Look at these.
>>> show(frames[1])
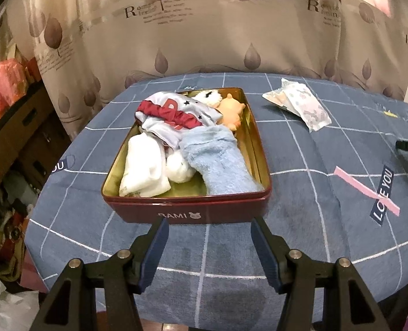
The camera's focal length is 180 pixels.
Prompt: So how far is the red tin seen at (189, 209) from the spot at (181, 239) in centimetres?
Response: 3.8 centimetres

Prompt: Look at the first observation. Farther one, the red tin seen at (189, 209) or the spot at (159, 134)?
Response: the spot at (159, 134)

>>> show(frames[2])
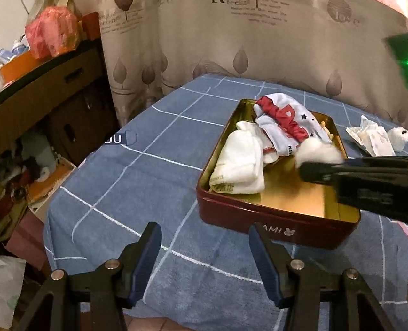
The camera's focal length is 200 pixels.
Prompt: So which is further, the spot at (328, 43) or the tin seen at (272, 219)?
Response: the spot at (328, 43)

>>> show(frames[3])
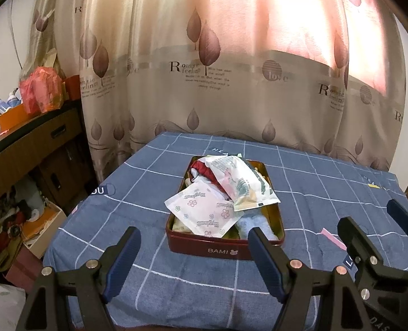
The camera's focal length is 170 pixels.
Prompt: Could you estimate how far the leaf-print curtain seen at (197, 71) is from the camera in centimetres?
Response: 53.4 centimetres

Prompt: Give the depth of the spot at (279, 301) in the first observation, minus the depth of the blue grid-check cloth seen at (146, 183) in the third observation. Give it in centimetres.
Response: -28.2 centimetres

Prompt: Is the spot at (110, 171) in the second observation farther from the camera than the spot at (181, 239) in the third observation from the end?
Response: yes

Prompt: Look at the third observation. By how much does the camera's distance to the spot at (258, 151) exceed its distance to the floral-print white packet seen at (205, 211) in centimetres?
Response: 31.8 centimetres

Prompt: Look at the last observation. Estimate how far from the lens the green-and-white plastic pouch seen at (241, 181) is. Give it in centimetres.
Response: 26.6 centimetres

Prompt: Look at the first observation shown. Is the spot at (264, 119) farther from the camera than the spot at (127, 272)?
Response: yes

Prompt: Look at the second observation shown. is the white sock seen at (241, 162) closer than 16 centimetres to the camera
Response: no

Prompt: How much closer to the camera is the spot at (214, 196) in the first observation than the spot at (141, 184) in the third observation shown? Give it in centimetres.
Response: 24.2 centimetres

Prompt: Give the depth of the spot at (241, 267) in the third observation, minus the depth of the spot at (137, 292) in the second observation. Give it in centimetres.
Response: 15.2 centimetres

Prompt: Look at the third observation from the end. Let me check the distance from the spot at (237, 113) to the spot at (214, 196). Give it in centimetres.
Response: 16.2 centimetres

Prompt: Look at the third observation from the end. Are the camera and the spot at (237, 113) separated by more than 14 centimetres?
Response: yes

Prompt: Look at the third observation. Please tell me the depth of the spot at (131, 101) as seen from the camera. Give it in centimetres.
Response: 59.3 centimetres

